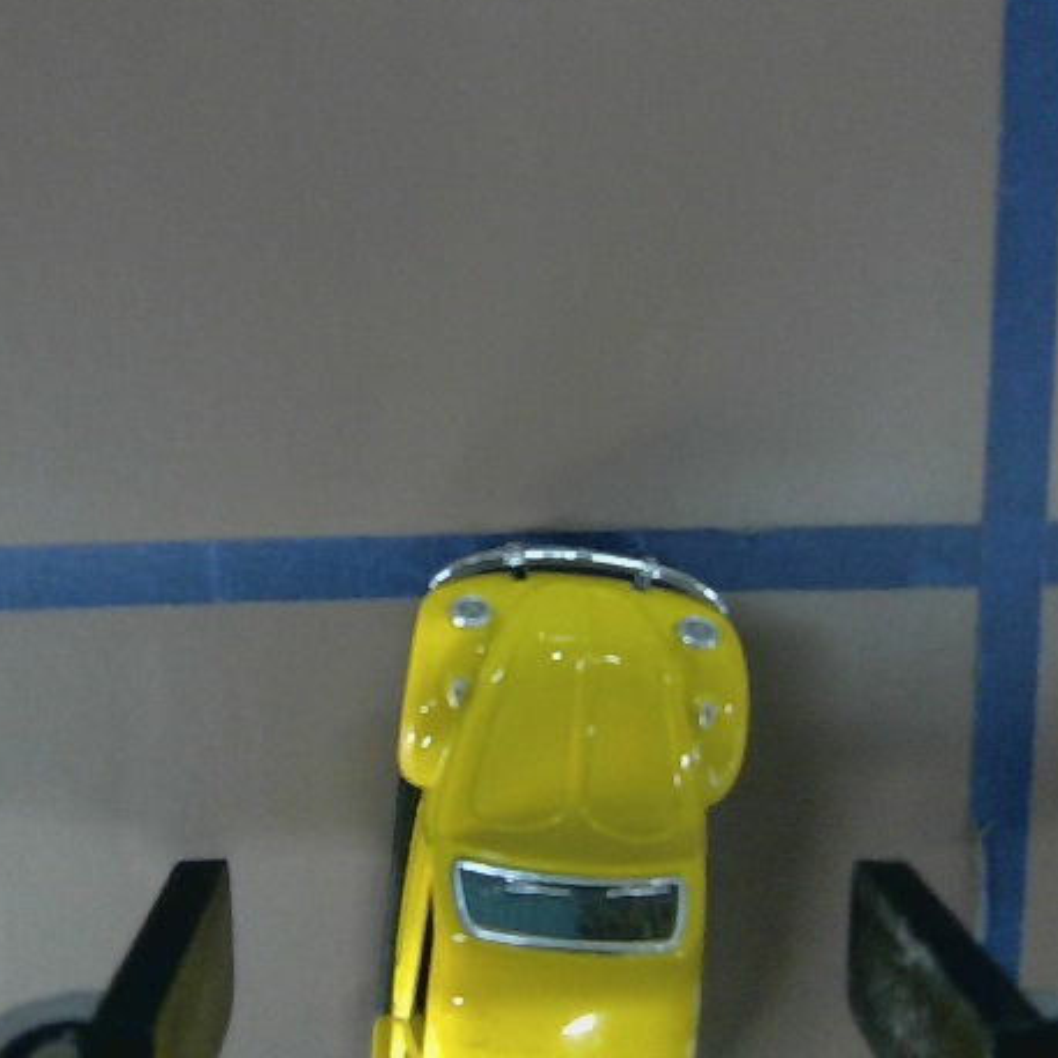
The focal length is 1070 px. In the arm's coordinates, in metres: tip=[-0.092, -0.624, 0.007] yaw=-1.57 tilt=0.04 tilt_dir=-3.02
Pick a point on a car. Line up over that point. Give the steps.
Car: pixel (572, 816)
Where the gripper would land: (533, 890)
Error right in the picture: about 0.003 m
Error up in the picture: about 0.023 m
Picture right, in the arm's axes = (cos(yaw), sin(yaw)) = (cos(-1.57), sin(-1.57)) = (0.001, -1.000)
Picture up, in the arm's axes = (-sin(yaw), cos(yaw)) = (1.000, 0.001)
Move = error right * picture right + error up * picture up = 0.003 * (0.001, -1.000) + 0.023 * (1.000, 0.001) = (0.023, -0.003) m
Target = tip + move = (-0.092, -0.624) + (0.023, -0.003) = (-0.069, -0.627) m
Length of the move = sqrt(0.023^2 + (-0.003)^2) = 0.023 m
Lined up to begin with (within 0.02 m)? 0.023 >= 0.02, so no
